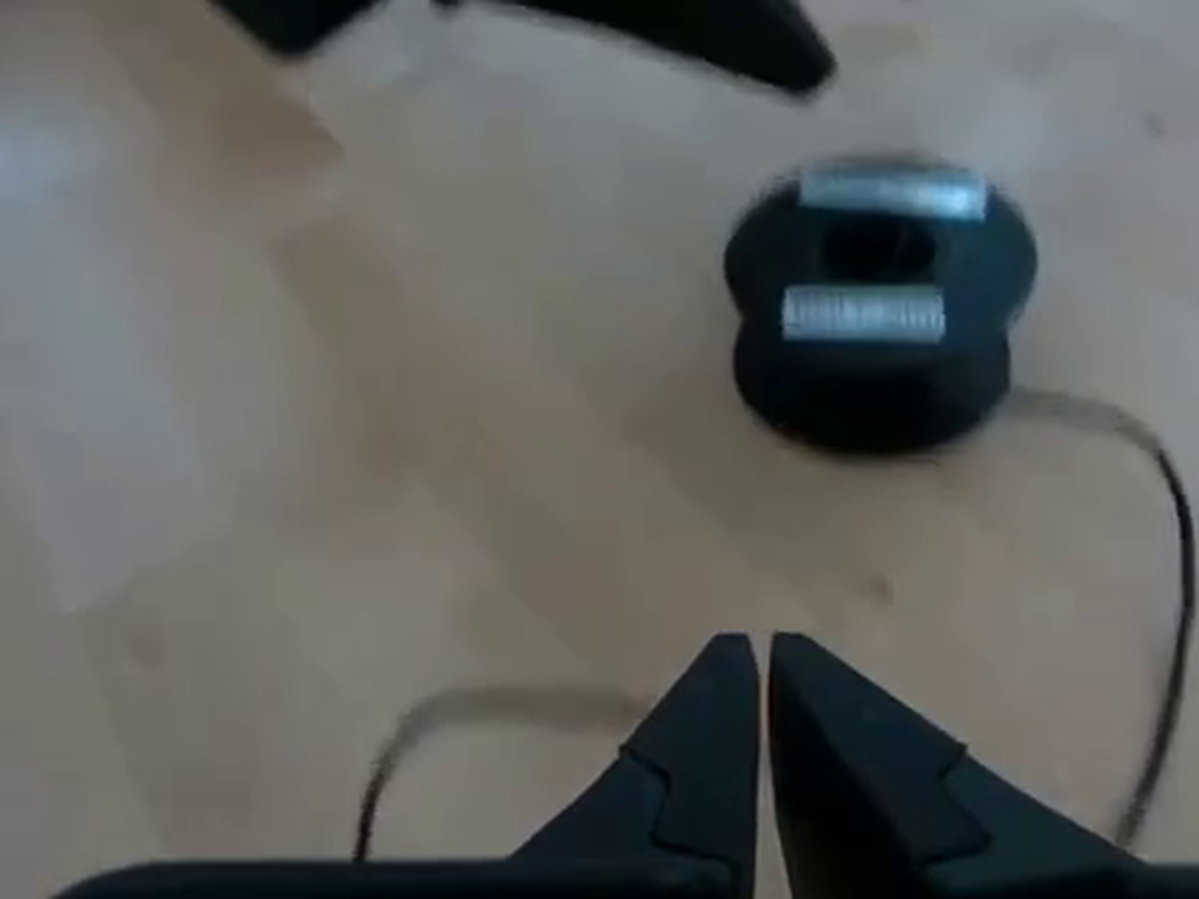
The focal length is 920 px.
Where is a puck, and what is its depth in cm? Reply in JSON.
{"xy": [877, 293], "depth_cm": 19.6}
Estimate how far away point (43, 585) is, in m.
0.213
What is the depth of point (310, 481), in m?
0.222
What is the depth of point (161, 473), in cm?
22.9
